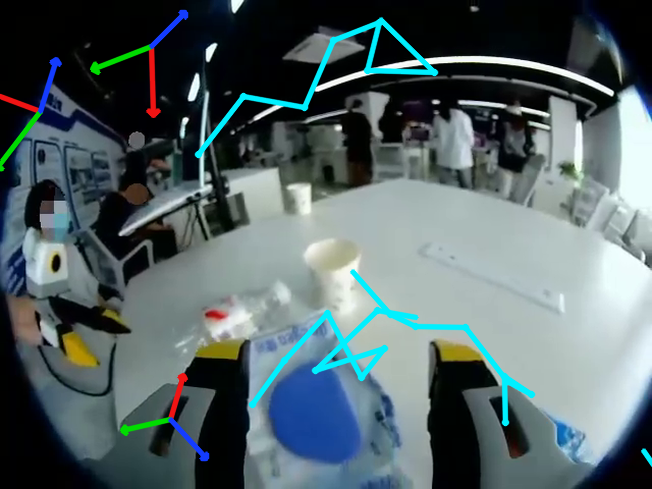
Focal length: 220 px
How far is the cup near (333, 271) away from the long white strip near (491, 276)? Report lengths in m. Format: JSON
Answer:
{"value_m": 0.276}
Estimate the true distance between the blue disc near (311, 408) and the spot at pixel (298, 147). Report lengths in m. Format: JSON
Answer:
{"value_m": 4.852}
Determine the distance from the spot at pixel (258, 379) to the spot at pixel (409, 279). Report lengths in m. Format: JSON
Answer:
{"value_m": 0.254}
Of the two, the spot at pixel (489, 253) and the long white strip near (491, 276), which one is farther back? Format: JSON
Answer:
{"value": "spot at pixel (489, 253)"}
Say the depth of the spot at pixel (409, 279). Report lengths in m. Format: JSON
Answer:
{"value_m": 0.320}
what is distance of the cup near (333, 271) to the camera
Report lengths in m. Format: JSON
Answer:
{"value_m": 0.223}
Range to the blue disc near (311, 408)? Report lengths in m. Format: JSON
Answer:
{"value_m": 0.152}
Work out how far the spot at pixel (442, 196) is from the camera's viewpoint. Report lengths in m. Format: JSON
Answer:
{"value_m": 0.710}
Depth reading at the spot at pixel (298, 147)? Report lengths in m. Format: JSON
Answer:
{"value_m": 4.311}
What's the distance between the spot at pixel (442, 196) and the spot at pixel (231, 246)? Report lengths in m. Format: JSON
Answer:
{"value_m": 0.710}
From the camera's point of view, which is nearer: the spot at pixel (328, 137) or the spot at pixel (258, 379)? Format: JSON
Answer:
{"value": "spot at pixel (258, 379)"}
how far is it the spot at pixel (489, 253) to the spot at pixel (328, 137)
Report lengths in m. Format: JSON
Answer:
{"value_m": 4.429}
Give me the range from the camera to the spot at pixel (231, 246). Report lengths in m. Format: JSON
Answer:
{"value_m": 0.484}
